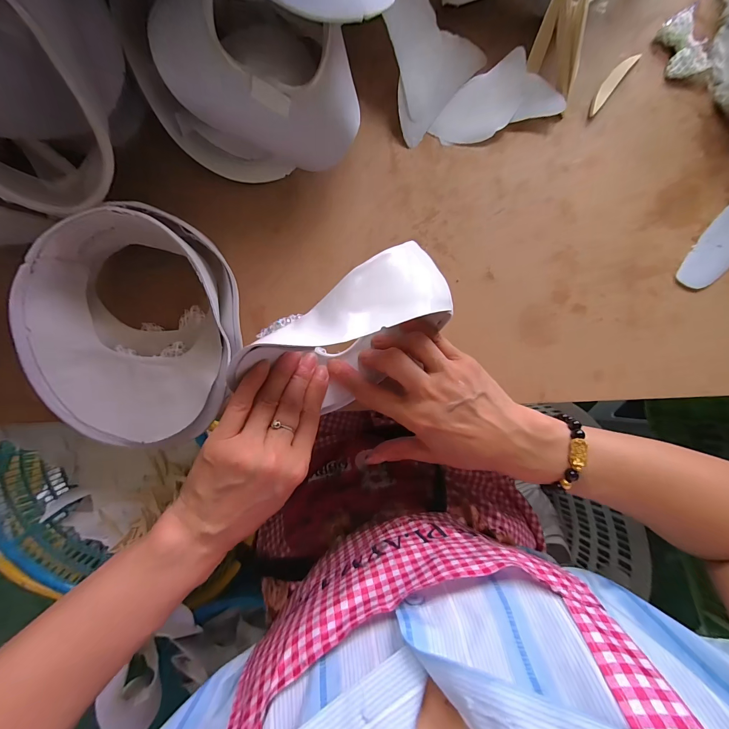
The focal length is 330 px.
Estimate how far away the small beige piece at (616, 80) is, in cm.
29.8
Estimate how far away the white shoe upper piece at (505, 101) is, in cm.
28.9
